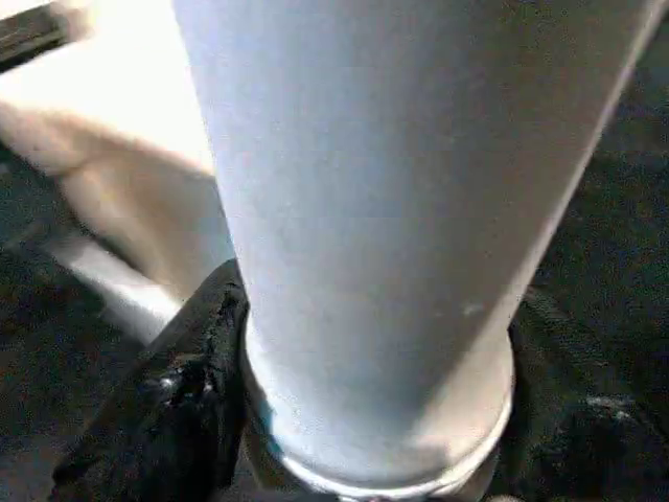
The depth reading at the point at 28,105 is 19.0 cm.
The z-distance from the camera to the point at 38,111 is 19.0 cm.
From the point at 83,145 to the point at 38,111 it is 2.9 cm.
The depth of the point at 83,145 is 18.6 cm.
